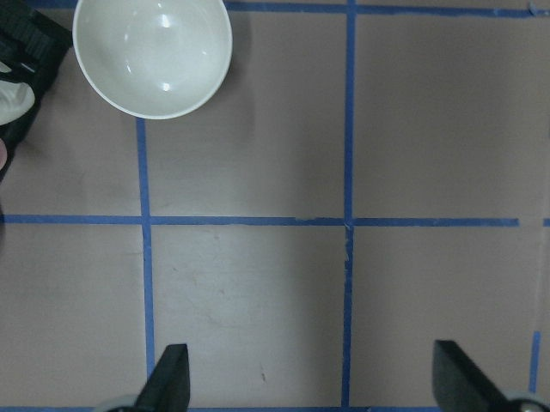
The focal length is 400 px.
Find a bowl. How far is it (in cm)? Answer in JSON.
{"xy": [153, 56], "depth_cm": 44.2}
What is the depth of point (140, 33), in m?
0.435
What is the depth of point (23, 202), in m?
0.459
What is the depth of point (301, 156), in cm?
46.1
